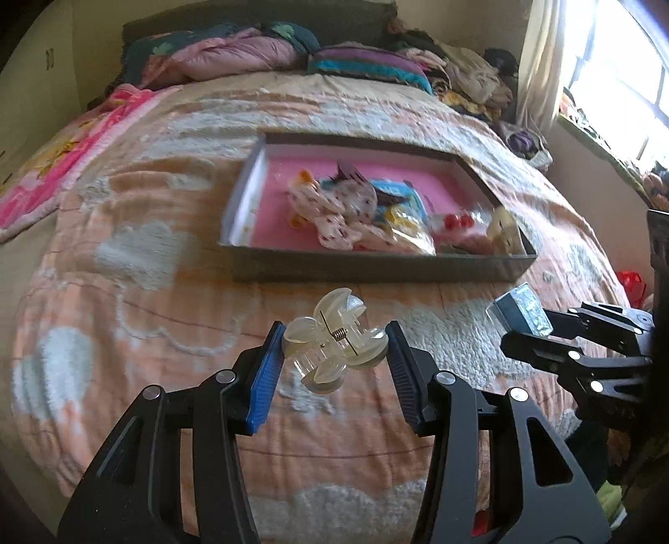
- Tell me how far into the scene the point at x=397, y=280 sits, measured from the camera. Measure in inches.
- Somewhere near 8.3 in.
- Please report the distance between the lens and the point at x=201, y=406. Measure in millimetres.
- That's 61 mm.
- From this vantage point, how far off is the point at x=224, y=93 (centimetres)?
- I'd estimate 55.6 cm.
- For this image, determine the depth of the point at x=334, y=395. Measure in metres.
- Looks like 0.155 m.
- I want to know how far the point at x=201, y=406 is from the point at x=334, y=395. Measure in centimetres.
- I'd say 11.1 cm.
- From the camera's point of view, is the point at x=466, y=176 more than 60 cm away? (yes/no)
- No.
